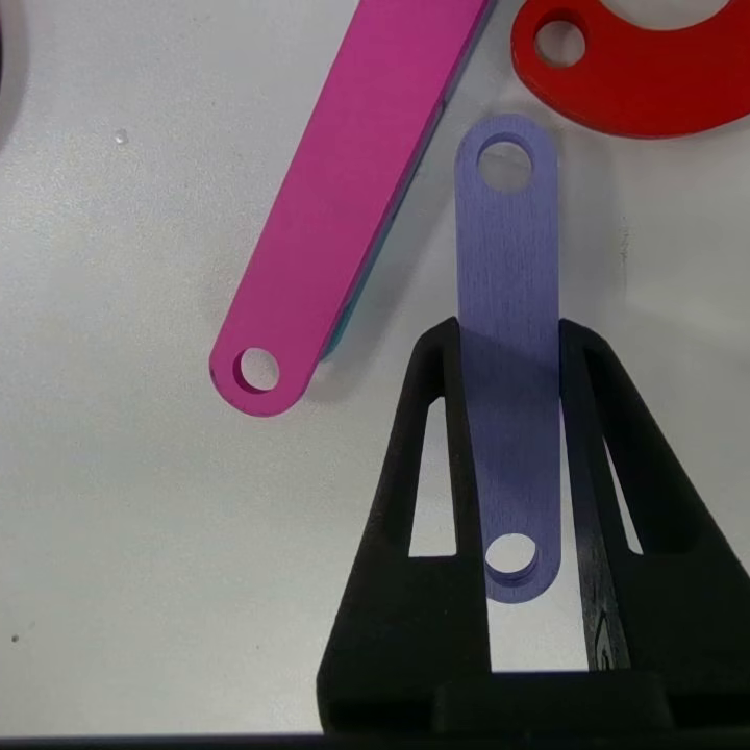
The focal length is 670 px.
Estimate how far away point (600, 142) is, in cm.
13.0
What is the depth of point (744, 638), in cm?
6.9
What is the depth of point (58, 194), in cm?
14.3
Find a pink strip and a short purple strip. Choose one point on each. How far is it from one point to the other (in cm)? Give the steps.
Pink strip: pixel (354, 188), depth ≈ 12.6 cm
Short purple strip: pixel (506, 241), depth ≈ 11.9 cm
Difference in the image plane ≈ 3.0 cm
Depth difference = 12.6 − 11.9 = 0.7 cm
Distance = √(difference in the image plane² + depth difference²) = √(3.0² + 0.7²) = 3.1 cm
